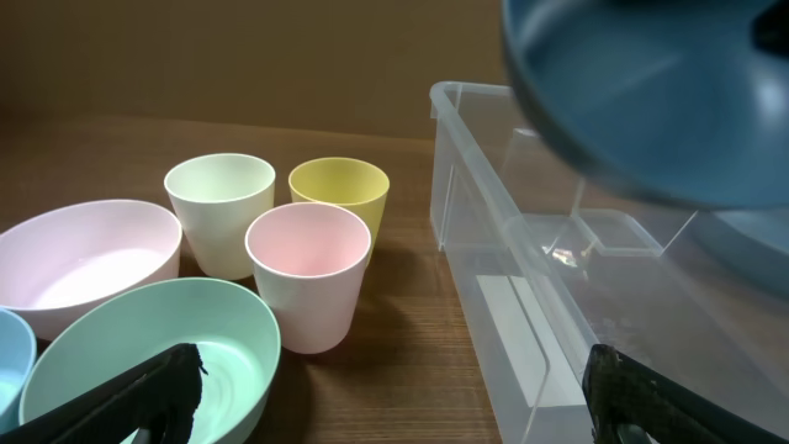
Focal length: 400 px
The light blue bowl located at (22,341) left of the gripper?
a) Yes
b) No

a

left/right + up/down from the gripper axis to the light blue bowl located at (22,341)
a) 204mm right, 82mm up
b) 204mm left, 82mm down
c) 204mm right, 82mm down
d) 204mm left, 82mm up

b

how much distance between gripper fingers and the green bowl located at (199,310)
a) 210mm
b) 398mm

a

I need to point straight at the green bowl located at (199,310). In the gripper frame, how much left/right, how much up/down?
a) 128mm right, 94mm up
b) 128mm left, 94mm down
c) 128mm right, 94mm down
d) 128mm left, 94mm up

b

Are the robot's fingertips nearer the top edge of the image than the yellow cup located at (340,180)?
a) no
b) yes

a

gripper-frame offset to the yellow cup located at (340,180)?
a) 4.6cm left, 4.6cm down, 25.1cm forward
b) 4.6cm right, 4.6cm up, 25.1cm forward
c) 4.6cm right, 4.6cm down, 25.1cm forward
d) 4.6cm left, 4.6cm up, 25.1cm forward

a

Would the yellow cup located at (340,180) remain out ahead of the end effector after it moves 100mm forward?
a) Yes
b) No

a

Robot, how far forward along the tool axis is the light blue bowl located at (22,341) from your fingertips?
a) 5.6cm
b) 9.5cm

b

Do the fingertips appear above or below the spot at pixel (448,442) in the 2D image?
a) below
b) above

b

